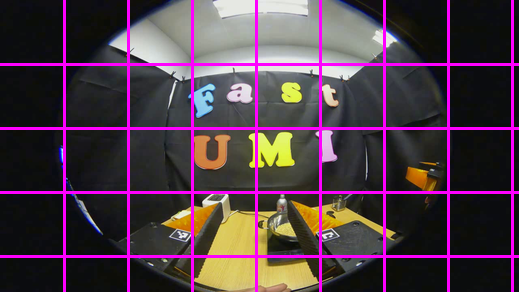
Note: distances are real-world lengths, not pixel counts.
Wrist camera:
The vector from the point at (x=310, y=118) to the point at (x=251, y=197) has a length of 87.6 centimetres.
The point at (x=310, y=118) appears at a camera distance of 103.3 centimetres.
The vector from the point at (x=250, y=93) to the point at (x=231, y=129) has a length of 40.2 centimetres.
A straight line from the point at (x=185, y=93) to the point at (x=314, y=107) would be 122.2 centimetres long.
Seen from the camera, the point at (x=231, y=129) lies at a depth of 98.7 centimetres.
